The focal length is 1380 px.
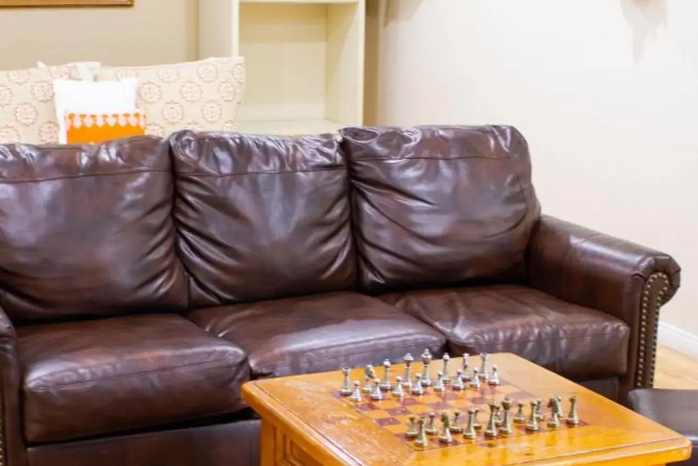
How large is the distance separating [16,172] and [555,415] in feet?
5.80

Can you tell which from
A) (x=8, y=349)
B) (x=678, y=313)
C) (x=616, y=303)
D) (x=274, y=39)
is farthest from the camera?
(x=274, y=39)

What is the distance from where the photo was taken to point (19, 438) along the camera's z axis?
129 inches

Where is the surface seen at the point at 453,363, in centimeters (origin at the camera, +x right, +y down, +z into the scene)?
(23, 29, 307)

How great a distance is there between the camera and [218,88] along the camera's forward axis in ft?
20.7

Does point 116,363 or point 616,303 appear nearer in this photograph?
point 116,363

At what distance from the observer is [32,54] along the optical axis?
705 cm

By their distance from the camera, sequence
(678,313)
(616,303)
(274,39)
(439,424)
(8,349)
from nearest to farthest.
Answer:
(439,424), (8,349), (616,303), (678,313), (274,39)

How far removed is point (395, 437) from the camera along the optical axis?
261cm

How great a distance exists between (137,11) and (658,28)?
3028 mm

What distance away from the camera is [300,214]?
409 centimetres

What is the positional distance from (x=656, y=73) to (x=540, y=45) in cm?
86

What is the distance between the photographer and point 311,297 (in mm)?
4074

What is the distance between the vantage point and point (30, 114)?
5.96 meters

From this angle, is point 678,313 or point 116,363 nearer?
point 116,363

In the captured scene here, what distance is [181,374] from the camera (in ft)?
11.1

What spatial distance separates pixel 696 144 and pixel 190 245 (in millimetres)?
2116

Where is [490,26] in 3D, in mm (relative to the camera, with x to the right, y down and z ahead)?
(658, -956, 6477)

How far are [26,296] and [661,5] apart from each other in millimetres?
2773

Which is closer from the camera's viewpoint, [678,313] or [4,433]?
[4,433]

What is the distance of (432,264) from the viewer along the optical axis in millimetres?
4201

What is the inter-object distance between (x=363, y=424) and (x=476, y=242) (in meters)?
1.64

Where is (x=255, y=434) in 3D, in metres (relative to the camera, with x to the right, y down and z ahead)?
(-0.24, 0.52, 3.52)
